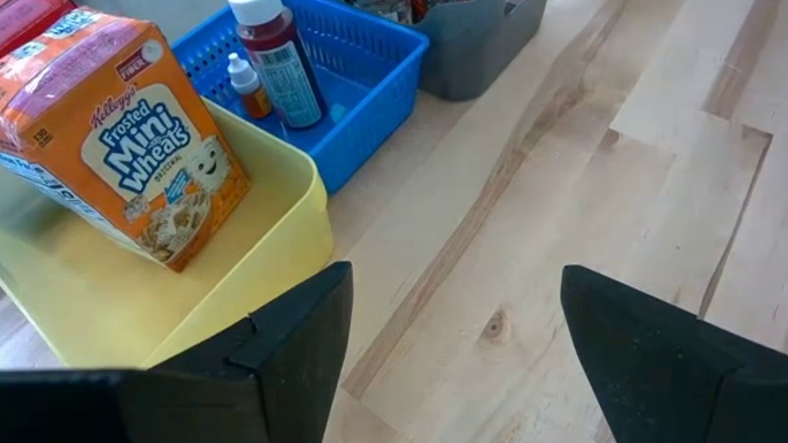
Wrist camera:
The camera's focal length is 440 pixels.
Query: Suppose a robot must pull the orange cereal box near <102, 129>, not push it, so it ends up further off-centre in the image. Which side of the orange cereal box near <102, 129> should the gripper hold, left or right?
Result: Left.
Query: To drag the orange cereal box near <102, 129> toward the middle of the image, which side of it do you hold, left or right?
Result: Right.
